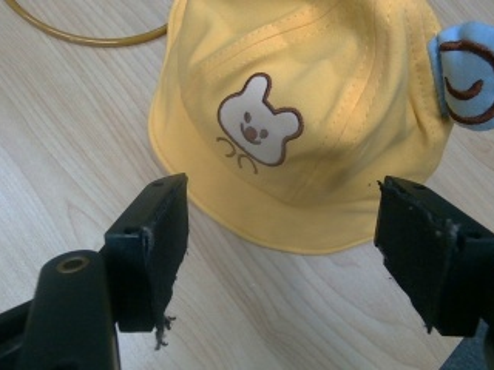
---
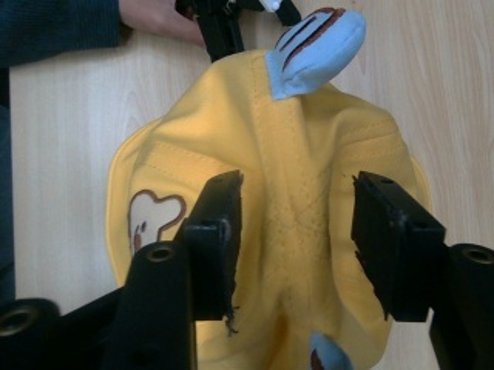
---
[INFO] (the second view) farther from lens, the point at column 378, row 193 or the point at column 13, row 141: The point at column 13, row 141
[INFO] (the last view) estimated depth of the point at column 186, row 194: 12.9 cm
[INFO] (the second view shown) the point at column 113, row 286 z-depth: 36.9 cm
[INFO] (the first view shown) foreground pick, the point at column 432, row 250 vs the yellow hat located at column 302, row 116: The point at column 432, row 250
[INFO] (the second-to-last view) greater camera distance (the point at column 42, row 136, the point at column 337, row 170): The point at column 42, row 136
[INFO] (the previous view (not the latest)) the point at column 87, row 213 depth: 21.5 cm
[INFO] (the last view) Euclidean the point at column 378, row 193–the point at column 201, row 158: 6.8 cm
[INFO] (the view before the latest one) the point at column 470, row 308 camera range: 7.0 cm
